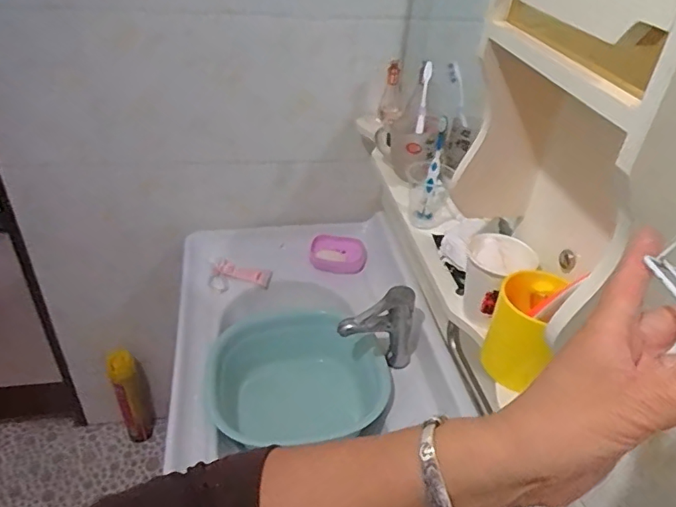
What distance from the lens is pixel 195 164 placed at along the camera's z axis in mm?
1126

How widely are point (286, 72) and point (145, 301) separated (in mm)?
710

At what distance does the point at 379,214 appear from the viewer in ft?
4.04

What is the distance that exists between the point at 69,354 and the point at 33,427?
0.850 feet

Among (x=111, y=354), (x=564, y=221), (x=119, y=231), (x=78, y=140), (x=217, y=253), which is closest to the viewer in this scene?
(x=564, y=221)

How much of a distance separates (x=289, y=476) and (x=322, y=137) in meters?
1.04

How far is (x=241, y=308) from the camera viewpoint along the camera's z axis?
1.04 metres

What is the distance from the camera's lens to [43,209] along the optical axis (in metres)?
1.15

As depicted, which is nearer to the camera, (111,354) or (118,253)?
(118,253)

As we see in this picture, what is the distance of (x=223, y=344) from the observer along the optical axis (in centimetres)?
99.3

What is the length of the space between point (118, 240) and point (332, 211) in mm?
513

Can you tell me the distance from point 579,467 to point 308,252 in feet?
3.15

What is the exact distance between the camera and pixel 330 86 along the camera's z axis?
1.13 m

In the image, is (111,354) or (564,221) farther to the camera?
(111,354)

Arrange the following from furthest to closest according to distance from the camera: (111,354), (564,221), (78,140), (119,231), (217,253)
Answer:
1. (111,354)
2. (119,231)
3. (217,253)
4. (78,140)
5. (564,221)

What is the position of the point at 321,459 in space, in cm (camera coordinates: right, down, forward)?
(-1.0, 11.9, 30.3)

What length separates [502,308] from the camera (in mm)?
522

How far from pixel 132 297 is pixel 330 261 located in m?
0.57

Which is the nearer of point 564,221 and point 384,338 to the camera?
point 564,221

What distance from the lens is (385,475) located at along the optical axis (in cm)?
27.9

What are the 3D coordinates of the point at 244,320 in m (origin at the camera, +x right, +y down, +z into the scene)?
(-0.181, 0.131, 1.015)

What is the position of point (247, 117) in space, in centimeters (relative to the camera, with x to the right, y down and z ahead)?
(-19.6, -29.7, 113.9)

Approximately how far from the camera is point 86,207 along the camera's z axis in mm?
1158
